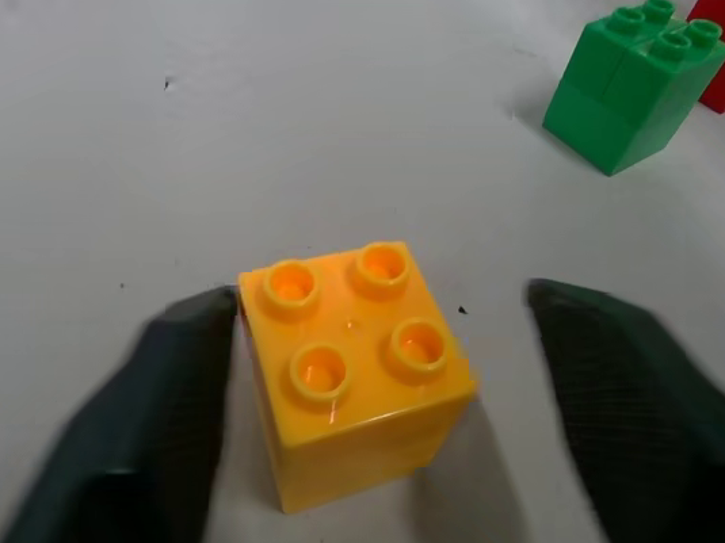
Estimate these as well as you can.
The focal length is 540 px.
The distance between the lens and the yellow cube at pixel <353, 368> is 0.082 metres.
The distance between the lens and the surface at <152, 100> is 0.172 metres.
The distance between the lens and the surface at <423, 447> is 0.095 metres.
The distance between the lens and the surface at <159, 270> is 0.132 metres.
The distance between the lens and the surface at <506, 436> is 0.113 metres.
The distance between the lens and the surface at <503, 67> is 0.207 metres.
